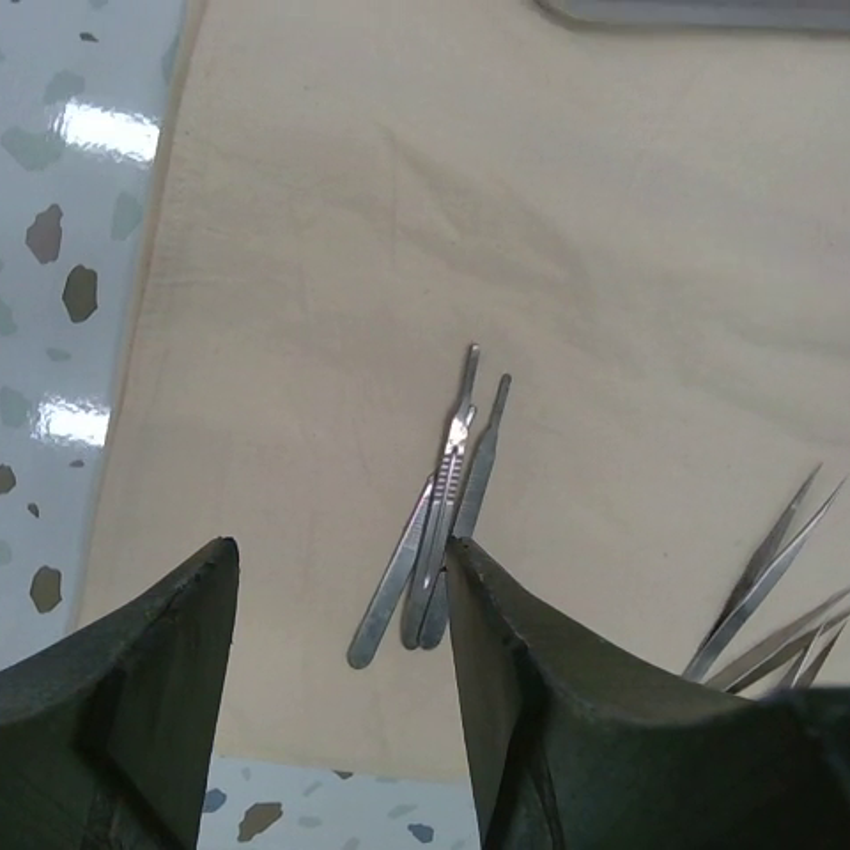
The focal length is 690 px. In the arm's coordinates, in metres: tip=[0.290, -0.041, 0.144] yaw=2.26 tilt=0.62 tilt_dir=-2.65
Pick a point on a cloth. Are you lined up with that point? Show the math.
Cloth: at (672, 225)
Going straight down, the gripper lands at: (310, 416)
Error right in the picture ≈ 0.146 m
Error up in the picture ≈ 0.074 m
Picture right, in the arm's axes = (cos(yaw), sin(yaw)) = (cos(2.26), sin(2.26)) = (-0.636, 0.772)
Picture up, in the arm's axes = (-sin(yaw), cos(yaw)) = (-0.772, -0.636)
Move = error right · picture right + error up · picture up = 0.146 · (-0.636, 0.772) + 0.074 · (-0.772, -0.636) = (-0.150, 0.066) m
Goal = tip + move = (0.290, -0.041) + (-0.150, 0.066) = (0.140, 0.025) m
Length of the move = √((-0.150)² + 0.066²) = 0.164 m
Lined up (within 0.02 m)? 0.164 ≥ 0.02, so no
